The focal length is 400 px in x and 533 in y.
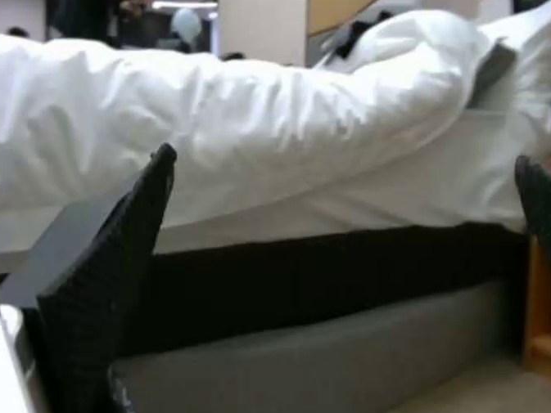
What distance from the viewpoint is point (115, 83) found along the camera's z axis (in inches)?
21.72

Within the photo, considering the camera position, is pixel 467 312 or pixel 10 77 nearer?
pixel 10 77

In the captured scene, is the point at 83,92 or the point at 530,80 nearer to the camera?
the point at 83,92

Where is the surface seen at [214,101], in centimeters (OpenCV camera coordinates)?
(-9.0, -11.7, 59.6)

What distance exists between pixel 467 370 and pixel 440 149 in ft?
1.37

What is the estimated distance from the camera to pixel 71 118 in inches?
20.71

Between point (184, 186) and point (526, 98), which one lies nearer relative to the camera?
point (184, 186)

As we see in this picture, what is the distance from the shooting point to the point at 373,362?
78.9 centimetres

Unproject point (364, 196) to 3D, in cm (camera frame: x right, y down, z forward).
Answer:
(16.8, -1.4, 74.2)

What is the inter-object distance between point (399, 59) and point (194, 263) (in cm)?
58.7

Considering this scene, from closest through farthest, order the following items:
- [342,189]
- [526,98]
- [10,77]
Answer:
1. [10,77]
2. [342,189]
3. [526,98]

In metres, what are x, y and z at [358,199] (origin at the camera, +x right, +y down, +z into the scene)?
(0.154, -0.009, 0.736)

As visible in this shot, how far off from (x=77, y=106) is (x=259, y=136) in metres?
0.24

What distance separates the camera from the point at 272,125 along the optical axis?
0.61m

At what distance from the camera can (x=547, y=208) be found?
0.10 metres

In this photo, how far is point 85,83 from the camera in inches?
21.16

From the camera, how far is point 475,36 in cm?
90.4

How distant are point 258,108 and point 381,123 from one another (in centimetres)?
23.3

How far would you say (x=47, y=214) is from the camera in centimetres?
53.0

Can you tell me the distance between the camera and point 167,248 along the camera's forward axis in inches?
24.63

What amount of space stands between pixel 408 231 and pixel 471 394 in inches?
11.98

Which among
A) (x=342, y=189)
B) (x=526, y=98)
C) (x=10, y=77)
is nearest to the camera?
(x=10, y=77)

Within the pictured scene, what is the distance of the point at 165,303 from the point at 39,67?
11.87 inches
